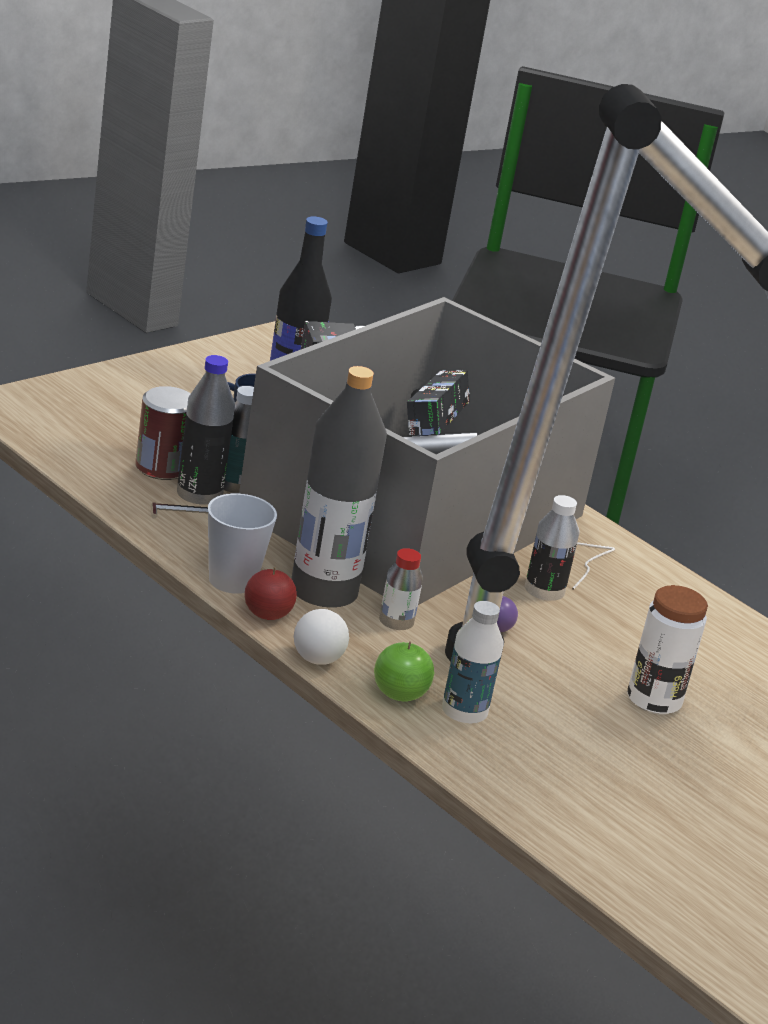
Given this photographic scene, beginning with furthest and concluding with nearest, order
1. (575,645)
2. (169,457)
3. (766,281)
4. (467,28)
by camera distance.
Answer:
1. (467,28)
2. (169,457)
3. (575,645)
4. (766,281)

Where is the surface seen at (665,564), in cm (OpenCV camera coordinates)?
(38.7, 7.2, 275.0)

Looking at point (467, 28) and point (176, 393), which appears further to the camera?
point (467, 28)

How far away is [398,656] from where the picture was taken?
2.34m

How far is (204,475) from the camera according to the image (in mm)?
2669

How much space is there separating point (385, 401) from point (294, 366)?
25.0 cm

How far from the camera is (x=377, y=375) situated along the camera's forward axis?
2801 mm

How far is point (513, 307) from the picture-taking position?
3.95 metres

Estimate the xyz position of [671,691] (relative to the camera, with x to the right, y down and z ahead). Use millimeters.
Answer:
(346, 216, 2406)

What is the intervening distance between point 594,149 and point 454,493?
5.706 feet

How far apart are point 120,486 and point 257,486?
19.5 cm

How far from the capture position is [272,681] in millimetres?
3519

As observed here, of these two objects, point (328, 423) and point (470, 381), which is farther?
point (470, 381)

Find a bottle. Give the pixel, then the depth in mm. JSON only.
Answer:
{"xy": [340, 496], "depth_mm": 2440}

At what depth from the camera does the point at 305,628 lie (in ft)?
7.79

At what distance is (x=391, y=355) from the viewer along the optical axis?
2.81 meters

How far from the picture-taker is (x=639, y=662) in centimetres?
241.3

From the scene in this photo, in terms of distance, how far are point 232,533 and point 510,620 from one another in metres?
0.37
